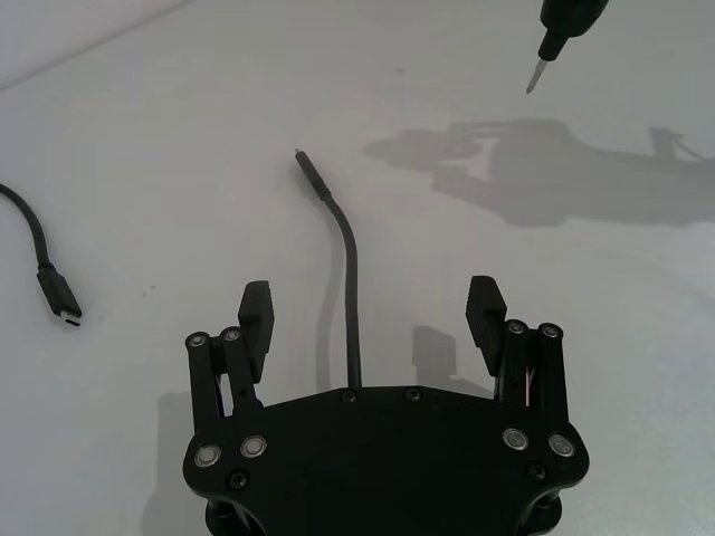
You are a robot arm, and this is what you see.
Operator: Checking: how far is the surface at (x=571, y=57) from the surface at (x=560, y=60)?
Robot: 1.1 cm.
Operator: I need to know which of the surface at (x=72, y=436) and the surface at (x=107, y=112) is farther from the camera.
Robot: The surface at (x=107, y=112).
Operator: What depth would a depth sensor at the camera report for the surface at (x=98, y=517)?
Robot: 14.5 cm.
